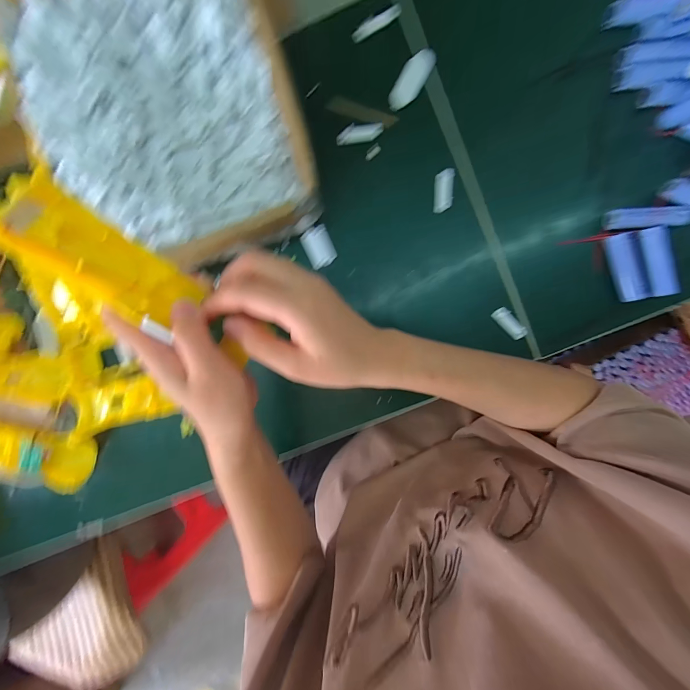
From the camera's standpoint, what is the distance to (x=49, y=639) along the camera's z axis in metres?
0.684

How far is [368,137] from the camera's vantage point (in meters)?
0.325

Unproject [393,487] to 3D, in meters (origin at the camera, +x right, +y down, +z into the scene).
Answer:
(0.049, 0.145, 0.330)

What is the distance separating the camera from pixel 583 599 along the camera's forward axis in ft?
0.534

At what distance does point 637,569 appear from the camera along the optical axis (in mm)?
166

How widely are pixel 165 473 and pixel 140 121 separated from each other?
1.224 ft

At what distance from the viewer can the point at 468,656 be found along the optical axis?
17.8cm

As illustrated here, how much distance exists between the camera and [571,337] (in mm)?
343

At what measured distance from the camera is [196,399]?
8.29 inches

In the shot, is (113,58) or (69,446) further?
(69,446)

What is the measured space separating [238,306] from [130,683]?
187.4 centimetres

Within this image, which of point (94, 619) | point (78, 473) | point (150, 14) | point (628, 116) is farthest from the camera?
point (94, 619)

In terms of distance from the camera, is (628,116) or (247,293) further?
(628,116)

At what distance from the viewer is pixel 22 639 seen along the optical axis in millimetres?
682

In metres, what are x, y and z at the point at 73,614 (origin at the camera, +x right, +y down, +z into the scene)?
(-0.573, 0.569, 0.684)

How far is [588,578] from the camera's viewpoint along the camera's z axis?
0.171m

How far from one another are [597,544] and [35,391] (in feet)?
1.660

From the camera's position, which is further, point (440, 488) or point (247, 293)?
point (440, 488)

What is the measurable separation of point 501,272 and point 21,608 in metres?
0.961

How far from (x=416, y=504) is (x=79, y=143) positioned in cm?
41.4

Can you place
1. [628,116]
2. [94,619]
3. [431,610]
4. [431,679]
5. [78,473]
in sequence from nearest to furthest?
[431,679] → [431,610] → [628,116] → [78,473] → [94,619]

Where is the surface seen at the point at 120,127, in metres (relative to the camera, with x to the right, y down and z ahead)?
(-0.184, -0.178, 0.266)

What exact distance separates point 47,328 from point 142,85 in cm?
26.1
